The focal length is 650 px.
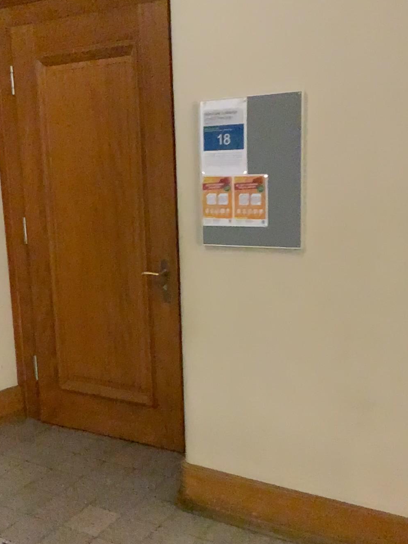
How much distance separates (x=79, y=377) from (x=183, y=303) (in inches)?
51.2

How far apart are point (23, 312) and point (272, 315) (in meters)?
1.91

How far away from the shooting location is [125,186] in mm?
3487

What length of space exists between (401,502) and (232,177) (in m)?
1.43

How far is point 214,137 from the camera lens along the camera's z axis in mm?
2644

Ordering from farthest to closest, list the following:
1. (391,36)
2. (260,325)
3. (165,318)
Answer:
(165,318)
(260,325)
(391,36)

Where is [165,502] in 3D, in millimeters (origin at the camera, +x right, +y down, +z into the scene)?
(-184, 1088, 3053)

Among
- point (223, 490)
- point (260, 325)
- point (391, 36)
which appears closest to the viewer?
point (391, 36)

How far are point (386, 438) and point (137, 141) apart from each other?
190cm

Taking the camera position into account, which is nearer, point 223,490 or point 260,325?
point 260,325

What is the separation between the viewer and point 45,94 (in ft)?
11.9

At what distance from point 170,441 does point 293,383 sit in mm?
1186

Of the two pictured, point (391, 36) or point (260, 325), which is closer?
point (391, 36)

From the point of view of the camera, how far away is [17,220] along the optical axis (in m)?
3.88

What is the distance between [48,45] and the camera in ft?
11.7

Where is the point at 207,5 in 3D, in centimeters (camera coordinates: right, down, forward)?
(1, -105, 257)

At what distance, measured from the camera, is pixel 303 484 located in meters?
2.73

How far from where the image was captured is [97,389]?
150 inches

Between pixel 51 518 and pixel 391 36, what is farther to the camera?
pixel 51 518

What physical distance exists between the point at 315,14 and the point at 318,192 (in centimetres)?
64

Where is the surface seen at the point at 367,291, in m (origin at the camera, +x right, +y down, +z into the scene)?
(0.61, 0.07, 2.47)

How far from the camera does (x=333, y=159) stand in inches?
96.3

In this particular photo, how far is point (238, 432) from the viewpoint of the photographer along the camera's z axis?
9.35 feet
